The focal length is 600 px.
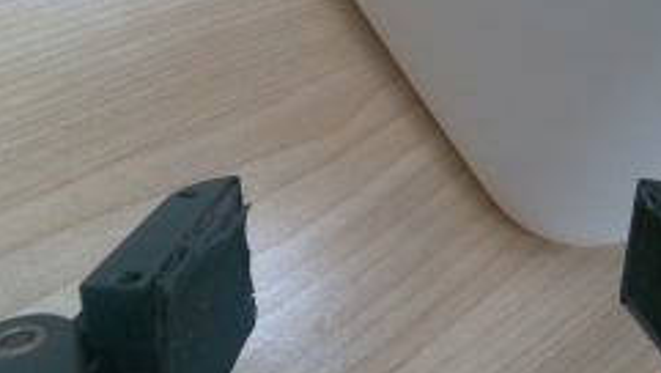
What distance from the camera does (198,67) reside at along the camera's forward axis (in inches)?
7.14

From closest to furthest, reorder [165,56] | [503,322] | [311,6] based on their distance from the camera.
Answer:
[503,322]
[165,56]
[311,6]

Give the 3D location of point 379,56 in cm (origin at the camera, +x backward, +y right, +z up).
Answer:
(-19.7, 1.7, 4.2)

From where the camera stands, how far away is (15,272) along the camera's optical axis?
143 millimetres

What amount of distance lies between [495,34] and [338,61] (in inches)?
2.45

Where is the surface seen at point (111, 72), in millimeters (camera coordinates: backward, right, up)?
(-175, -60, 31)

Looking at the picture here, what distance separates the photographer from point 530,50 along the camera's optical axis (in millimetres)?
134

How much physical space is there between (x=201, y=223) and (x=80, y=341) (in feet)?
0.078

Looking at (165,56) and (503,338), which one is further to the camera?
(165,56)

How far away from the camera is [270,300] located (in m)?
0.150

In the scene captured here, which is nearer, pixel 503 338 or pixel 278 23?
pixel 503 338

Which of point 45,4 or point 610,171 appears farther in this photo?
point 45,4

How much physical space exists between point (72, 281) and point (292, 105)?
76mm

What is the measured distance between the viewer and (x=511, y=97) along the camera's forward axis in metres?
0.144

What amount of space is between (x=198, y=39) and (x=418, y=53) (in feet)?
0.217

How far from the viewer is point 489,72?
0.148 metres

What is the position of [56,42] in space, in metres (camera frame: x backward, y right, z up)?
(-0.176, -0.075, 0.039)

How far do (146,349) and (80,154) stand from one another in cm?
10.0

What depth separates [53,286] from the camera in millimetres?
143

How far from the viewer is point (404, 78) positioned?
19.4cm

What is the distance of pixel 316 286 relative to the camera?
0.154m

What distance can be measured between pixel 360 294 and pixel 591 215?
0.063m

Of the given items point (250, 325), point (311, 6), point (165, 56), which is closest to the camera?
point (250, 325)
